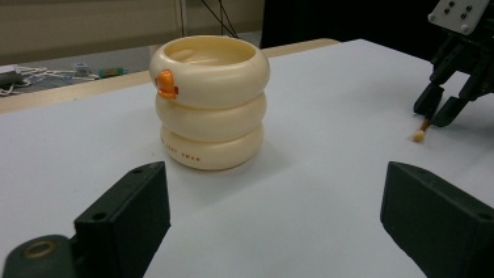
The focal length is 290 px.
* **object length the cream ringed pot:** 13.1 cm
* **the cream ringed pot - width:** 9.4 cm
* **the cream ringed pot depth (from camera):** 22.1 cm
